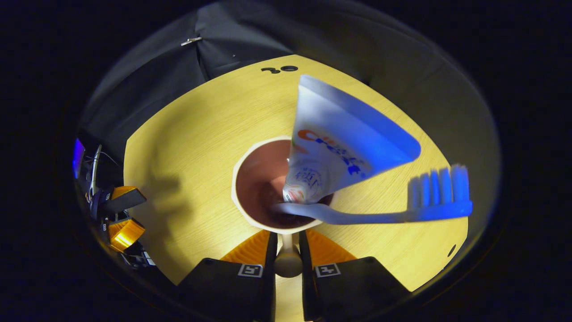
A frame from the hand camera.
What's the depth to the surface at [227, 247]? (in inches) 6.4 inches.
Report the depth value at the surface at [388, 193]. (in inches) 7.2 inches.
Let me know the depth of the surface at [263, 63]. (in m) 0.413 metres.
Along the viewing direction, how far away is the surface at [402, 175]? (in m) 0.192 metres.
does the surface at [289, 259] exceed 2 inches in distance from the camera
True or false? True.
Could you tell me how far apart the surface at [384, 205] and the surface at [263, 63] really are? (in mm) 612 millimetres.
